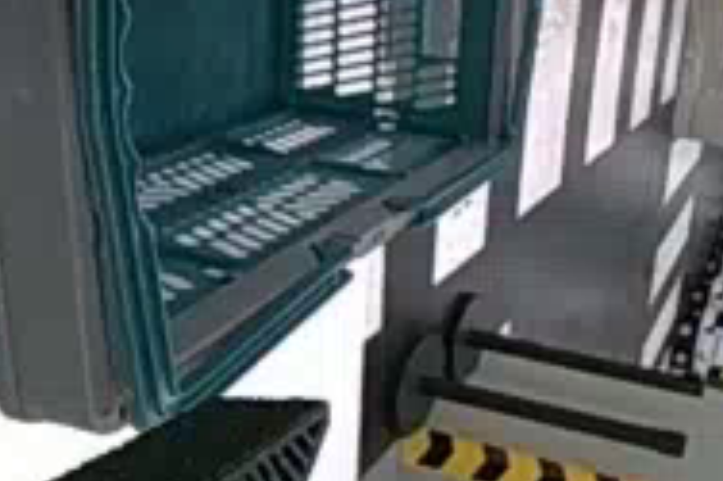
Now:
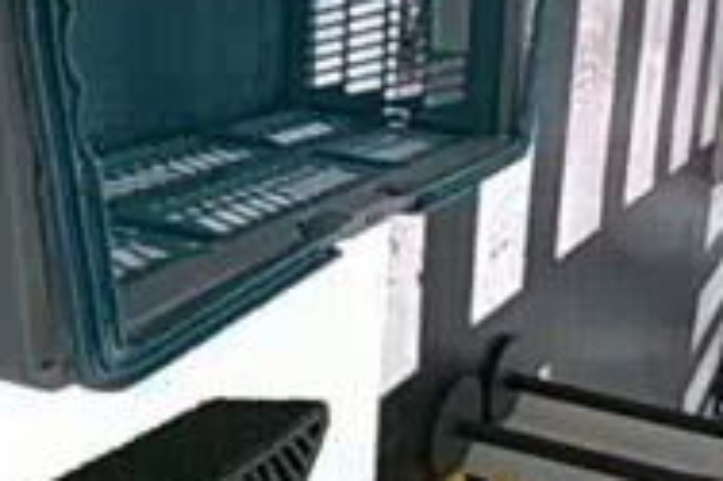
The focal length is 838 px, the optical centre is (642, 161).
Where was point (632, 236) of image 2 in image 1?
[592, 192]
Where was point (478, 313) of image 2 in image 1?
[440, 272]
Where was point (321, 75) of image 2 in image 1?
[310, 76]
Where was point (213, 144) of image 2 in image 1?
[212, 153]
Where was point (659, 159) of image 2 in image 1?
[620, 115]
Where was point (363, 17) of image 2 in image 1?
[353, 21]
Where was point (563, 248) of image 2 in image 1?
[524, 206]
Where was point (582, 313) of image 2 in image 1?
[543, 270]
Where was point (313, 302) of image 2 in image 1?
hidden
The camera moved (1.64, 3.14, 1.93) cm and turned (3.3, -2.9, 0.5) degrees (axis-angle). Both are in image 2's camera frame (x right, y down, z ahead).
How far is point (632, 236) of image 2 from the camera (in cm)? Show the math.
Match in image 1: (592, 192)
Lens distortion: small
Corrected for the turn = (592, 192) rotated by (-3.3, 2.9, -0.5) degrees = (635, 241)
Disparity in y = 241 - 236 = 5 px, too small to triangulate
Depth by eye ≈ 453.6 cm
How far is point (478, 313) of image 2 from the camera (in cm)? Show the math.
Match in image 1: (440, 272)
Lens distortion: small
Corrected for the turn = (440, 272) rotated by (-3.3, 2.9, -0.5) degrees = (484, 322)
Disparity in y = 322 - 313 = 9 px, too small to triangulate
Depth by eye ≈ 273.2 cm
